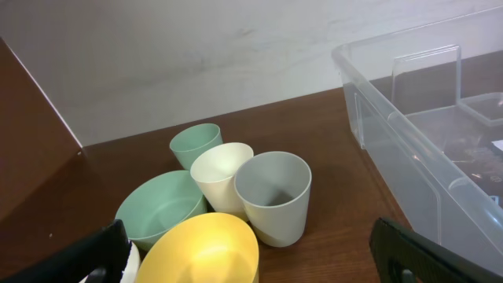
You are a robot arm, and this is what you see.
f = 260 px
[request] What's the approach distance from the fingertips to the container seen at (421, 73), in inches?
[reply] 13.6in
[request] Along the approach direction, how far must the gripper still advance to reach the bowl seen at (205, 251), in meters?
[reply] 0.134m
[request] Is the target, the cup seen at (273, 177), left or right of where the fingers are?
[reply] right
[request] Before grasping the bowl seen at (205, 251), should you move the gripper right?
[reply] no
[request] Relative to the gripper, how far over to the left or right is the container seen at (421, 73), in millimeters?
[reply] 272mm to the right
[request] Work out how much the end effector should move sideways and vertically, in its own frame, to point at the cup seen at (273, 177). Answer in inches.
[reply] 0.9in to the right, 3.6in down
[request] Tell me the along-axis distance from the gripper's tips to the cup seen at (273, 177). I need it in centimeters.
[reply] 17.2cm
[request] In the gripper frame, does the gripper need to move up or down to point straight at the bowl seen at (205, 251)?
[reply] down
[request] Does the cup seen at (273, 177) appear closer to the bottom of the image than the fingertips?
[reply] no
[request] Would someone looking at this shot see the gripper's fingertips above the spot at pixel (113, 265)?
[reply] yes
